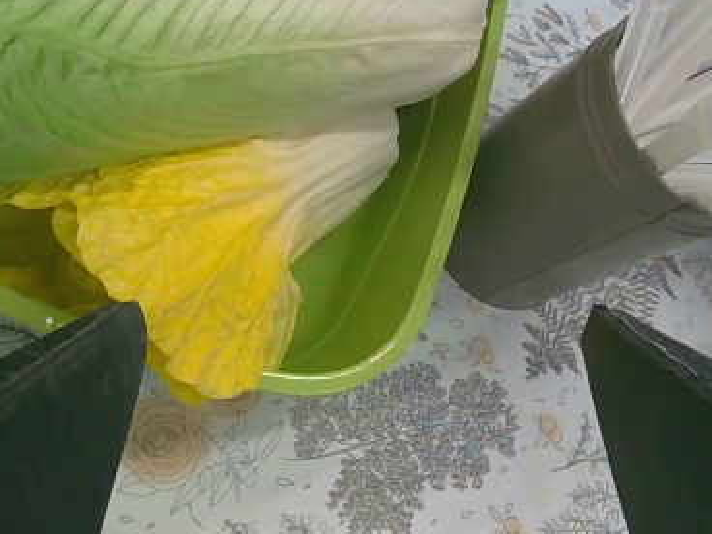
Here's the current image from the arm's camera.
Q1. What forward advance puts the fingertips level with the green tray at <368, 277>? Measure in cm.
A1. 14.1

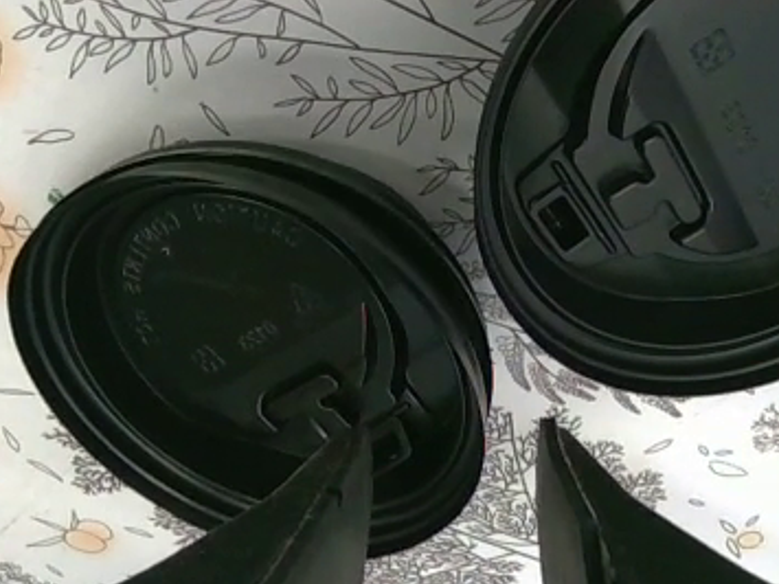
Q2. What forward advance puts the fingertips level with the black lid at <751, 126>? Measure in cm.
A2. 4.5

